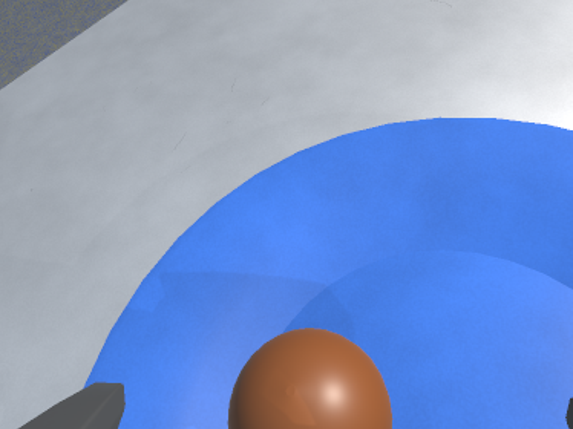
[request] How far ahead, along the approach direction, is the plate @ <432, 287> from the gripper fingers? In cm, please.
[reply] Still 5.6 cm.
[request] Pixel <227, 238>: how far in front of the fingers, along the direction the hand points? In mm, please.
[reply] Still 72 mm.
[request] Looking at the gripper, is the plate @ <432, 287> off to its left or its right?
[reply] Right, judging by the image.
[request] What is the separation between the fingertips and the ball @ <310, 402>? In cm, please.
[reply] About 0.9 cm straight-line.
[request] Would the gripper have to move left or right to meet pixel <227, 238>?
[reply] Left, I think.
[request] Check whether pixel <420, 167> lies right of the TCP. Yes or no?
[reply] Yes.
